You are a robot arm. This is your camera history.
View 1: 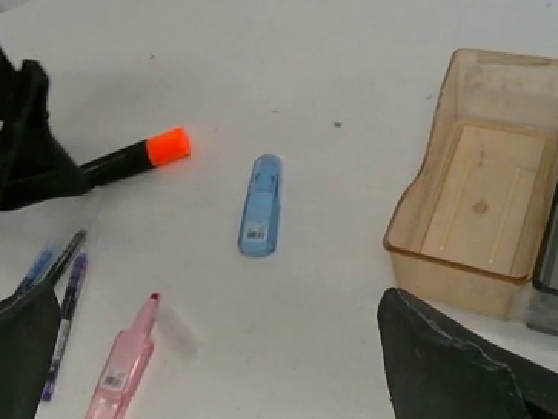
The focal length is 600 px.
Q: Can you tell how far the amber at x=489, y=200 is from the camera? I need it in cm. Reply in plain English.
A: Close to 41.0 centimetres.
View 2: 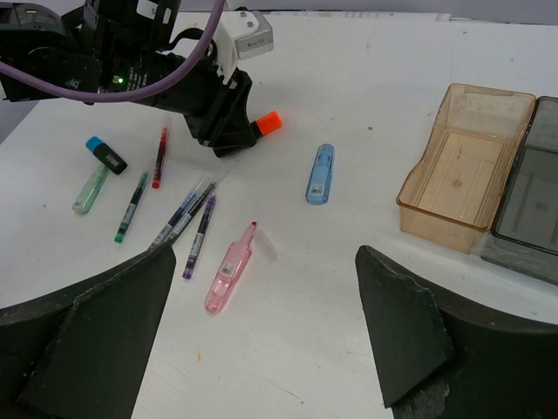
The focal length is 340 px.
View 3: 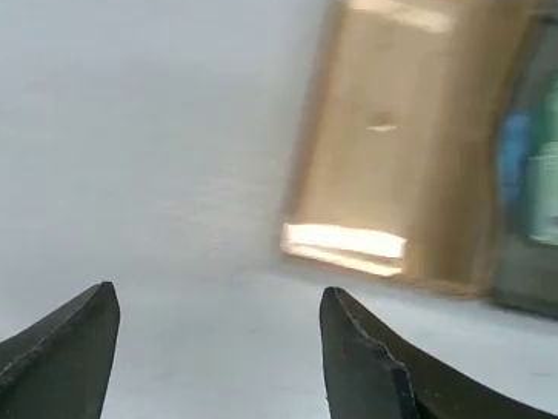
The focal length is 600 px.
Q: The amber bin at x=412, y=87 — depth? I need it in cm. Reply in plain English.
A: Looks like 30.0 centimetres.
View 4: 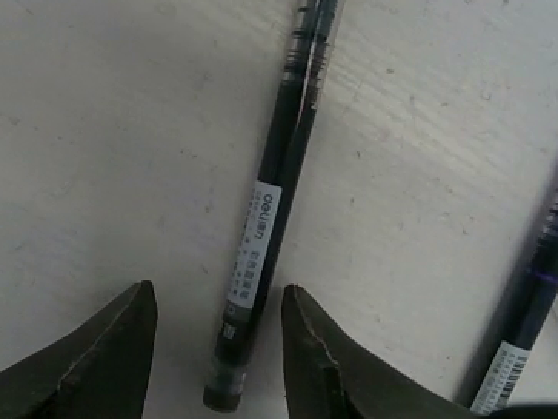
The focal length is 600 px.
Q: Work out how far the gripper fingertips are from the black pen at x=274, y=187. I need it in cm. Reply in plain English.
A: Something like 3.2 centimetres.
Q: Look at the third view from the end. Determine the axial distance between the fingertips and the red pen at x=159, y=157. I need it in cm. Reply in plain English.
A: 31.6 centimetres ahead.
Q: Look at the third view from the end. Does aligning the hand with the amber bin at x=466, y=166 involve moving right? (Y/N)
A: Y
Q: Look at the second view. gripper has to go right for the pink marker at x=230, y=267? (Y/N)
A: N
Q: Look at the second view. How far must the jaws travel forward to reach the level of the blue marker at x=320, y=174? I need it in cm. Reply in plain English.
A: About 22.1 centimetres.
